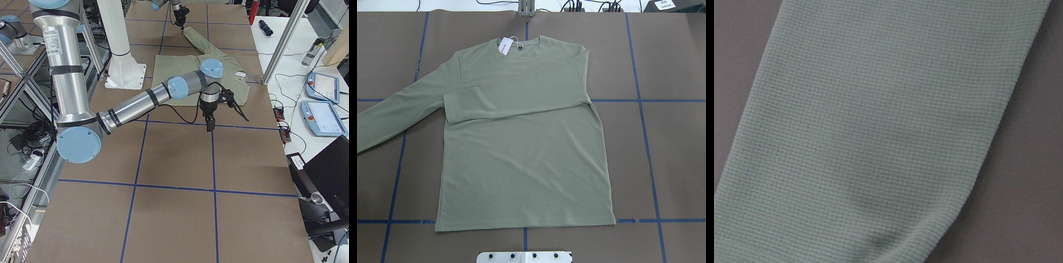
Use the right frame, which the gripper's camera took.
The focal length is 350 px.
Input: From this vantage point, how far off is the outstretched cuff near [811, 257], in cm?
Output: 17.4 centimeters
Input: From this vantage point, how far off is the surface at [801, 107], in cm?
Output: 18.9 centimeters
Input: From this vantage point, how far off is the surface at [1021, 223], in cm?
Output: 16.9 centimeters
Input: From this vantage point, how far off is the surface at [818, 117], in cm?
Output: 18.7 centimeters
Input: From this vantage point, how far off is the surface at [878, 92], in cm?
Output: 18.5 centimeters
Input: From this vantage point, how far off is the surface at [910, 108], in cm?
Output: 18.1 centimeters
